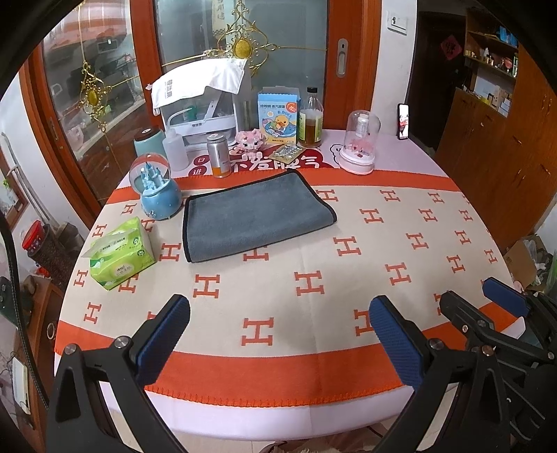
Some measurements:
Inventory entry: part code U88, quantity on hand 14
### camera to the surface at column 321, row 114 longer than camera to the orange-and-cream H-pattern cloth at column 313, row 279?
yes

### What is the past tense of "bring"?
Brought

### Of the blue snow globe at column 157, row 192 and the can at column 219, row 155, which sits deeper in the scene?
the can

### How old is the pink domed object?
Can't tell from the photo.

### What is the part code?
U88

### Is the green tissue pack at column 122, row 254 in excess of 10 centimeters from the lens?
yes

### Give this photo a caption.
Two black robot grippers reach over a table laid with an orange-and-cream cloth and assorted household items.

### Is the grey towel at column 254, row 214 less than 90 centimeters away from where the picture was taken?
yes

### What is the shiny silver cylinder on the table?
It looks like a metal can.

